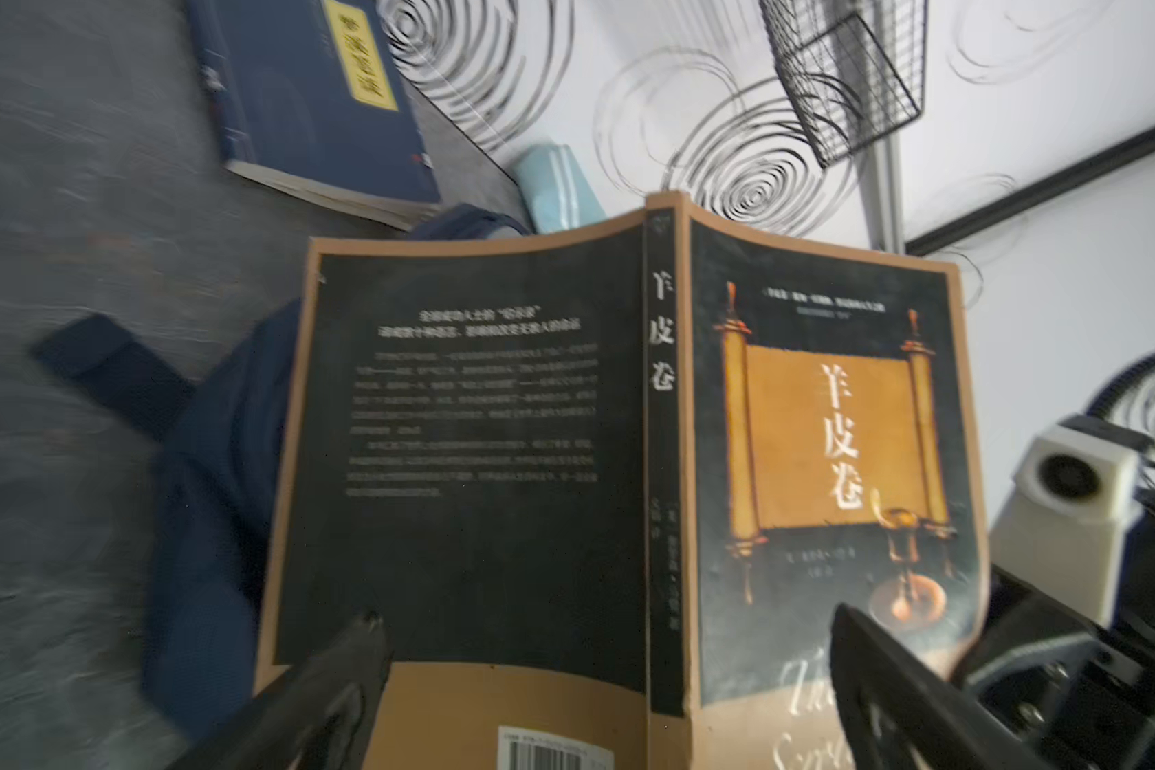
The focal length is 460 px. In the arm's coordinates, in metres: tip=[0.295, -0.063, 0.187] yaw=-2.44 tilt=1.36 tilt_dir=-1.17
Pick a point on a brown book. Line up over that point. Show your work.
Brown book: pixel (630, 441)
Where the gripper would land: (210, 719)
Error right in the picture ≈ 0.023 m
Error up in the picture ≈ 0.058 m
Picture right, in the arm's axes = (cos(yaw), sin(yaw)) = (cos(-2.44), sin(-2.44)) = (-0.764, -0.645)
Picture up, in the arm's axes = (-sin(yaw), cos(yaw)) = (0.645, -0.764)
Move = error right · picture right + error up · picture up = 0.023 · (-0.764, -0.645) + 0.058 · (0.645, -0.764) = (0.020, -0.059) m
New position = tip + move = (0.295, -0.063) + (0.020, -0.059) = (0.315, -0.122) m
Length of the move = √(0.020² + (-0.059)²) = 0.062 m
Lined up before the move (within 0.02 m)? 0.062 ≥ 0.02, so no
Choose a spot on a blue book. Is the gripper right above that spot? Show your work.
Blue book: pixel (300, 78)
Where the gripper would land: (210, 719)
Error right in the picture ≈ -0.117 m (as if seen from straight overhead; perspective puts the point's pixel right of the landing spot)
Error up in the picture ≈ 0.315 m
Picture right, in the arm's axes = (cos(yaw), sin(yaw)) = (cos(-2.44), sin(-2.44)) = (-0.764, -0.645)
Picture up, in the arm's axes = (-sin(yaw), cos(yaw)) = (0.645, -0.764)
Move = error right · picture right + error up · picture up = -0.117 · (-0.764, -0.645) + 0.315 · (0.645, -0.764) = (0.293, -0.165) m
New position = tip + move = (0.295, -0.063) + (0.293, -0.165) = (0.588, -0.228) m
Length of the move = √(0.293² + (-0.165)²) = 0.336 m
Lined up (within 0.02 m)? 0.336 ≥ 0.02, so no
